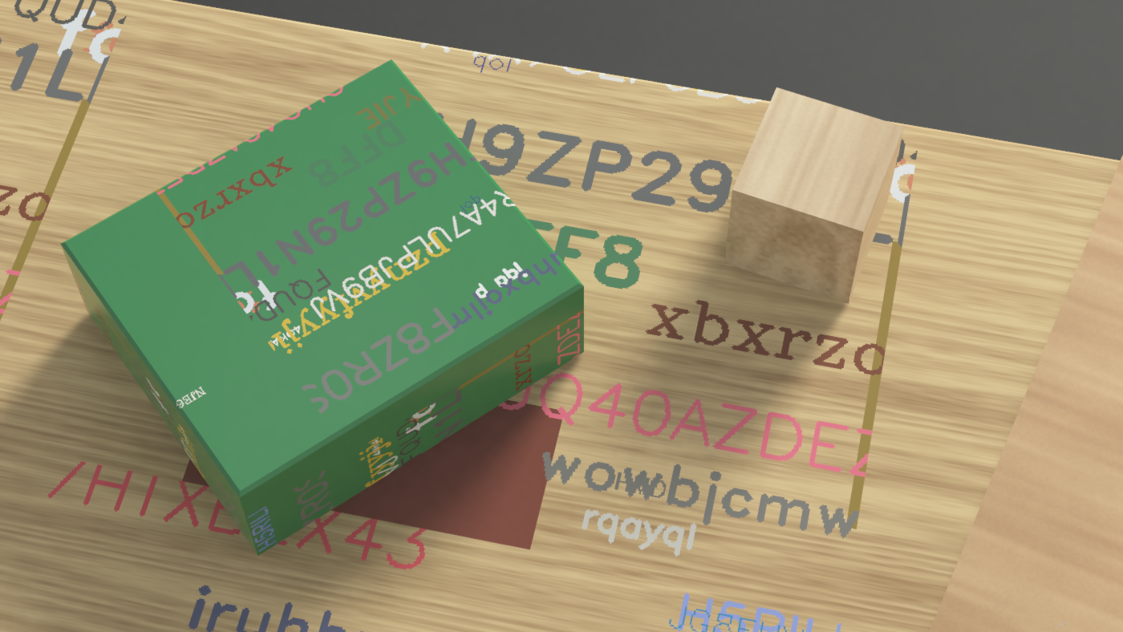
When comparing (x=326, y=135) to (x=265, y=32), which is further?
(x=265, y=32)

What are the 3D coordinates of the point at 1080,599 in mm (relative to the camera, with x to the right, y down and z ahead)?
(104, 57, 417)

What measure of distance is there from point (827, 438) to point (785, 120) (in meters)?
0.068

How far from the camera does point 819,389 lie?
1.452 ft

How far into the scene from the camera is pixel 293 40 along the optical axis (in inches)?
19.37

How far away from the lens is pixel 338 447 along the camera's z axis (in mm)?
410

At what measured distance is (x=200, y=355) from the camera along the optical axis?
0.415 metres

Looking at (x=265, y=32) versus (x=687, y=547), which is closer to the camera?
(x=687, y=547)

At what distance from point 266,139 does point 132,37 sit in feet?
0.229

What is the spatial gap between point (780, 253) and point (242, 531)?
128 millimetres

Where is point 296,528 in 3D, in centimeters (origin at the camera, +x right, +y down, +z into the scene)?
(-5.4, 4.3, 42.4)

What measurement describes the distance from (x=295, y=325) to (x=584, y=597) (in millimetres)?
80

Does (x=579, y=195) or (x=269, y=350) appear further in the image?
(x=579, y=195)

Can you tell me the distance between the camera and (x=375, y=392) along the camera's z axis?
411mm

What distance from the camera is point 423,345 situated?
0.416 m

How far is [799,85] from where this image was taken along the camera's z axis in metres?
1.563

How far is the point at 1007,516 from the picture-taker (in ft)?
1.400
